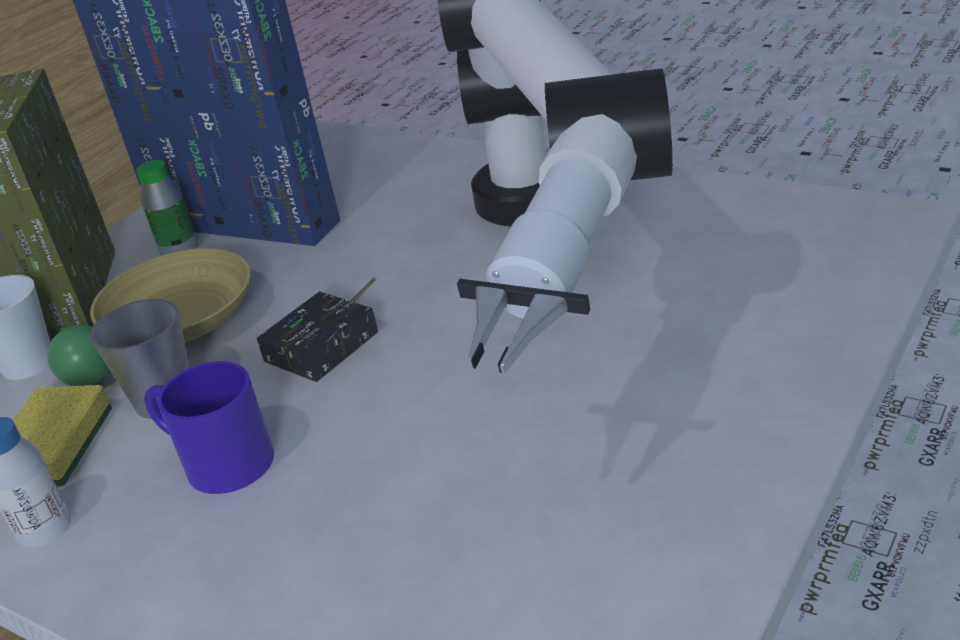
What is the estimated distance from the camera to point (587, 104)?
785 millimetres

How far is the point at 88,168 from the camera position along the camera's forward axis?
1650 millimetres

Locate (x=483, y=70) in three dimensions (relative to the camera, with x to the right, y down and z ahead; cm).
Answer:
(0.3, -23.8, 103.5)

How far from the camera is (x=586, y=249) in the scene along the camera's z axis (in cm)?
72.0

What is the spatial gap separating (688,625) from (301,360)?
1.383 feet

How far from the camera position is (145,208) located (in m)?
1.153

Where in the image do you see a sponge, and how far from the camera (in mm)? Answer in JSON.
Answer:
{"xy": [63, 424], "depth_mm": 910}

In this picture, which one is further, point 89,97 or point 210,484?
point 89,97

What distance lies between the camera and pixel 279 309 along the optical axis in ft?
3.487

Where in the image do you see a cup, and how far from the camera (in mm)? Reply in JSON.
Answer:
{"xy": [146, 356], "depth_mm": 898}

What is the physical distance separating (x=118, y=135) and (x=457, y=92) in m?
1.817

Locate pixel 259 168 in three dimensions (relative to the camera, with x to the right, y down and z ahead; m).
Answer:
(-0.228, -0.157, 1.125)

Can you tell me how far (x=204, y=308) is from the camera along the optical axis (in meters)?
1.077

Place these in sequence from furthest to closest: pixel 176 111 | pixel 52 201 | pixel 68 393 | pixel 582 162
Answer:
pixel 176 111
pixel 52 201
pixel 68 393
pixel 582 162

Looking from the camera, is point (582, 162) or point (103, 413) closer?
point (582, 162)

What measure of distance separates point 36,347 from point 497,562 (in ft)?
1.725

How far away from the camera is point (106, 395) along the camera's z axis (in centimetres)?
95.7

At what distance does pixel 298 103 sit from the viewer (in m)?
1.097

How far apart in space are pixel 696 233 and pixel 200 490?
0.528 meters
